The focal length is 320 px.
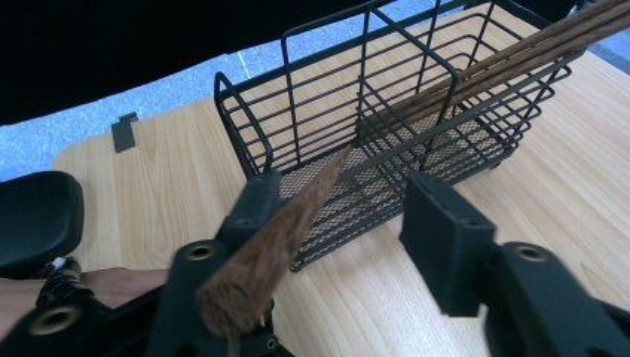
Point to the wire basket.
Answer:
[387,118]

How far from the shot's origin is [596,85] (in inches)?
13.44

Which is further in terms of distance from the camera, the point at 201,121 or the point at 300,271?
the point at 201,121

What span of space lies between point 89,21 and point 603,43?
191.8cm

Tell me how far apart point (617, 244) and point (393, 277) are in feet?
0.568

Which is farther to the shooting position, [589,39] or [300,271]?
[300,271]

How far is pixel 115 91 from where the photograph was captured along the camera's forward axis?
112.5 cm

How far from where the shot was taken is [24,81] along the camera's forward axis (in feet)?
3.165

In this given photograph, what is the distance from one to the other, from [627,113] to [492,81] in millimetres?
224

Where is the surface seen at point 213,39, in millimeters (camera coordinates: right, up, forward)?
(-355, 485, 1128)

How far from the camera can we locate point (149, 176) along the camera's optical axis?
1.042ft

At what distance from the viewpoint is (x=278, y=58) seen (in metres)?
1.435

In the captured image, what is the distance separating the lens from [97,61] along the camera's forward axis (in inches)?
39.65

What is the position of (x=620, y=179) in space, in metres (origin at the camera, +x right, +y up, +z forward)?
(0.263, -0.001, 0.276)

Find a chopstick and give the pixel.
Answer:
(297,229)

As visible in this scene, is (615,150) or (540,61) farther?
(615,150)

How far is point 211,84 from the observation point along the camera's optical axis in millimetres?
1383

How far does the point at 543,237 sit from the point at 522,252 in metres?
0.234

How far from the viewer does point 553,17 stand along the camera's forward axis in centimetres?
110.7
